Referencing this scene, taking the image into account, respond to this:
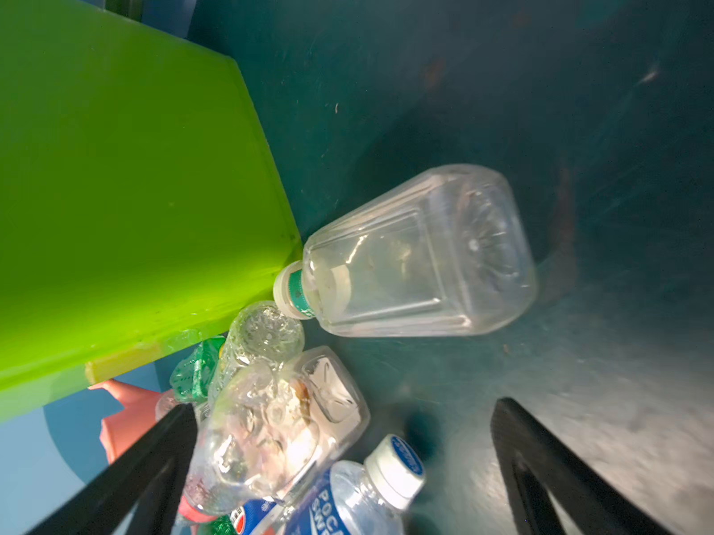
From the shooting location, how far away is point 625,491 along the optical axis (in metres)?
0.136

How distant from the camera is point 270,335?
237mm

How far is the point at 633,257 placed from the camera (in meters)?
0.120

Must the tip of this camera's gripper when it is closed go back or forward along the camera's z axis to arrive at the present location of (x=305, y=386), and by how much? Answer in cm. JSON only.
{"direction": "forward", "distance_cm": 9.2}

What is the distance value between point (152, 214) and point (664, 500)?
10.49 inches

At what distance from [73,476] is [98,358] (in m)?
0.678

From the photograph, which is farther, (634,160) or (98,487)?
(634,160)

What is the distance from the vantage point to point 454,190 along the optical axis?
0.104 m

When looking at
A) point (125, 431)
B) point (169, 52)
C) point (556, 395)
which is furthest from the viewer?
point (125, 431)

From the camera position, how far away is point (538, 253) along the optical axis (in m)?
0.139

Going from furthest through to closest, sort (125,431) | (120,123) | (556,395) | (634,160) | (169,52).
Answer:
(125,431) > (169,52) > (120,123) > (556,395) > (634,160)

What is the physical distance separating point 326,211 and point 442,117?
10.1 cm

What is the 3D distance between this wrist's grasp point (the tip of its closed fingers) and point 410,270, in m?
0.053

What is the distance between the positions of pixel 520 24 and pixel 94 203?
0.223m

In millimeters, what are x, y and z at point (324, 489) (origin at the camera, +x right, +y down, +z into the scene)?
(-21, 126, 189)

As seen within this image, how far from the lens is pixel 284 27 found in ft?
0.718

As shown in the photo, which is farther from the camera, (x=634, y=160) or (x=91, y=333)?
(x=91, y=333)

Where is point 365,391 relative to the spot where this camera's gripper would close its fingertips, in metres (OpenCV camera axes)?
(0.014, 0.041, 0.130)

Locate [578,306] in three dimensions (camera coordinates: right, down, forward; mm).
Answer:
(92, 15, 134)

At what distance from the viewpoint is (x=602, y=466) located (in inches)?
5.50

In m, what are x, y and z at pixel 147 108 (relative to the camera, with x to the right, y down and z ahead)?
(-0.144, -0.102, 0.187)

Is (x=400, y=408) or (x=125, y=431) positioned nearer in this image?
(x=400, y=408)

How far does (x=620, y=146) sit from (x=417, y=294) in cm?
9.1

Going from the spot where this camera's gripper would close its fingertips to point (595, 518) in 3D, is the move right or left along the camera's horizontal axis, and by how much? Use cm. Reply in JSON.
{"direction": "right", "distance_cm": 5.2}

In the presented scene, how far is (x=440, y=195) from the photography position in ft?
0.333

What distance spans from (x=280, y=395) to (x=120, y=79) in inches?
8.62

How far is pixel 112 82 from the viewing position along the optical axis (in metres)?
0.175
